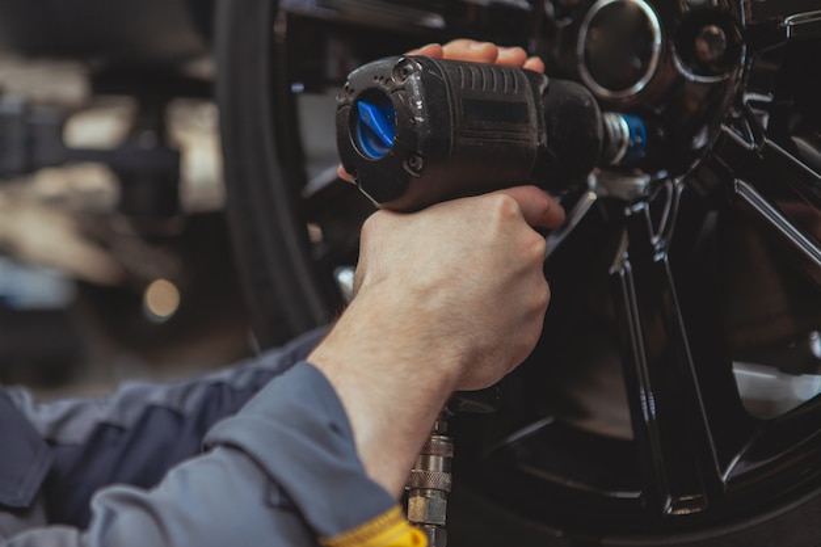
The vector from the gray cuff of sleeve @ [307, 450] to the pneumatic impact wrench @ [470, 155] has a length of 16.5 centimeters.
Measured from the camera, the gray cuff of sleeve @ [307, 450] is 73.4 centimeters away.
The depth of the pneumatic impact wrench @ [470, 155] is 77.9 centimeters.
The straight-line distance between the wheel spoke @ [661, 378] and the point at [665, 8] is 22.3 centimeters.
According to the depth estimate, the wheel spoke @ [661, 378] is 97.1 centimeters from the camera.
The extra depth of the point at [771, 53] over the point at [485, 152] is 11.9 centimeters.
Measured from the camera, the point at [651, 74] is 96.5 centimeters away.
